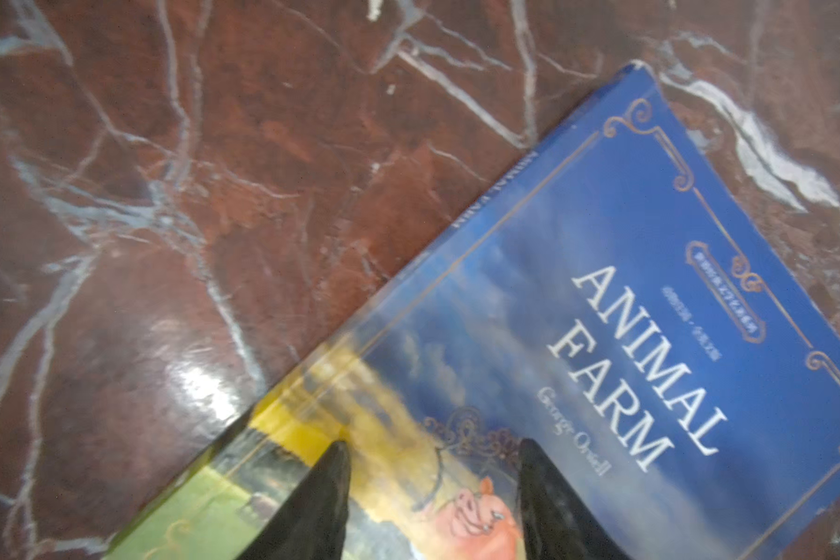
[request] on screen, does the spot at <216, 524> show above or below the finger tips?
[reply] below
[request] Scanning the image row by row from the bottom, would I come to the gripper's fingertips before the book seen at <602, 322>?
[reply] yes
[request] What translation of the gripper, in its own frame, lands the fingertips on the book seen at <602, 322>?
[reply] 55 mm to the right, 29 mm up and 23 mm forward
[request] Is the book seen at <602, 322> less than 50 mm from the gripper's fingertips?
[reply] no
